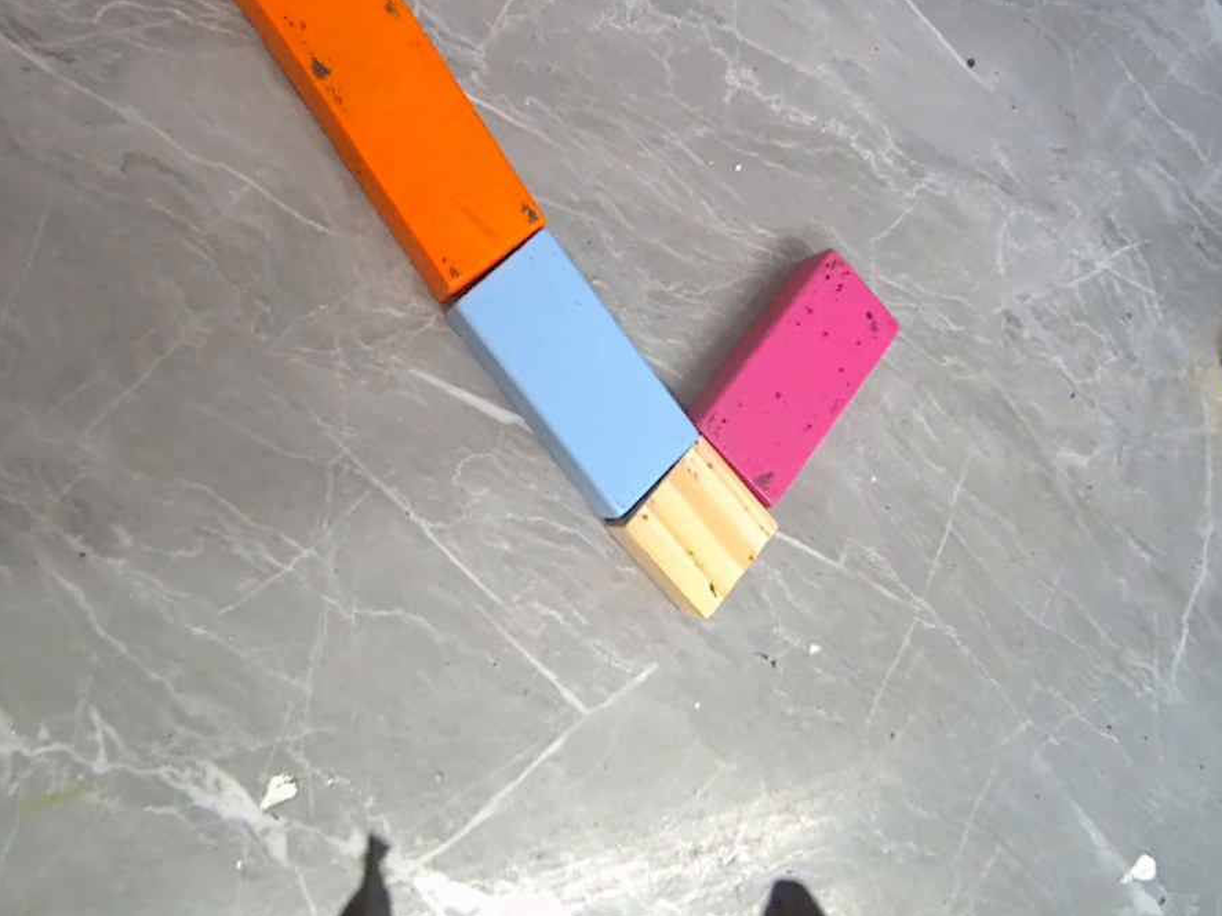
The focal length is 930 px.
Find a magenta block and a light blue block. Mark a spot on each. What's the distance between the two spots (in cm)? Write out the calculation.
Magenta block: at (796, 375), depth ≈ 23.4 cm
Light blue block: at (573, 371), depth ≈ 21.5 cm
Gap in the image plane ≈ 5.6 cm
Depth gap = 23.4 - 21.5 = 1.9 cm
Straight-line distance = sqrt(gap in the image plane^2 + depth gap^2) = sqrt(5.6^2 + 1.9^2) = 5.9 cm
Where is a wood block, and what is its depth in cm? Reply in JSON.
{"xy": [695, 530], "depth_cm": 22.2}
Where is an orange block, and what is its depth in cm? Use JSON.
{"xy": [377, 82], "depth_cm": 20.7}
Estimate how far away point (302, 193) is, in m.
0.214
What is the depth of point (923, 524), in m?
0.261
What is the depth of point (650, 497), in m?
0.219
